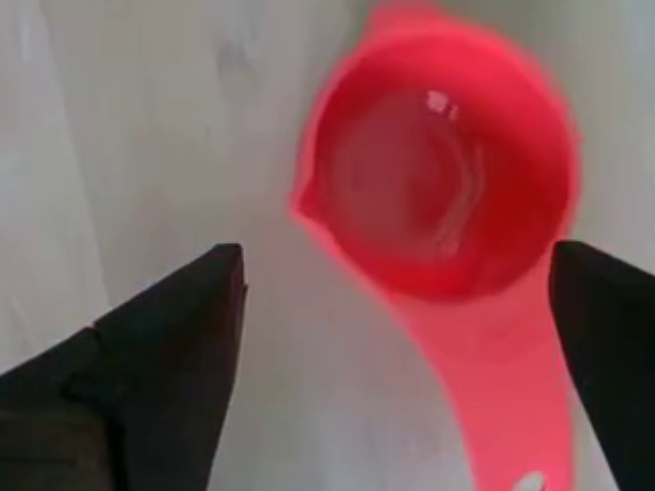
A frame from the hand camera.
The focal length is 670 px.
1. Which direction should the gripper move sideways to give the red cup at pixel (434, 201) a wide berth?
left
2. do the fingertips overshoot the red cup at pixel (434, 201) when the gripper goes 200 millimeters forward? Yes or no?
Yes
